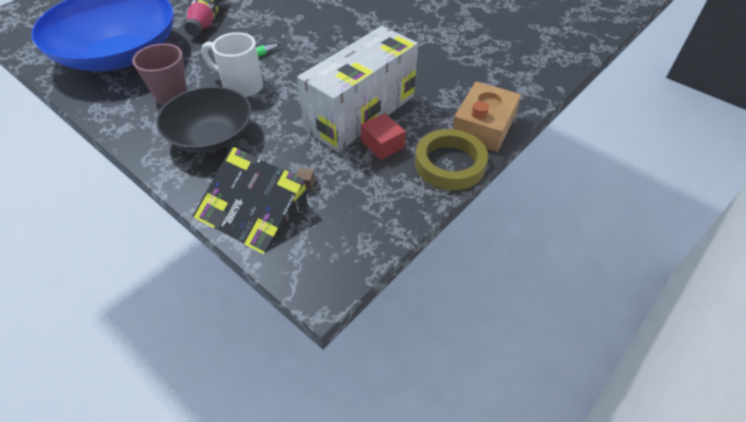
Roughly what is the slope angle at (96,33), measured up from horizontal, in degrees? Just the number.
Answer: 30
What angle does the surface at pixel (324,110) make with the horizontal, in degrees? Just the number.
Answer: 90
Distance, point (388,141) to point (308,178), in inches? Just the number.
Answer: 5.2
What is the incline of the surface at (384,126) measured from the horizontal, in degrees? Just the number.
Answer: 0
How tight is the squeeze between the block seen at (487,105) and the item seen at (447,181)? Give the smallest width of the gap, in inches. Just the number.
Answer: 0.2
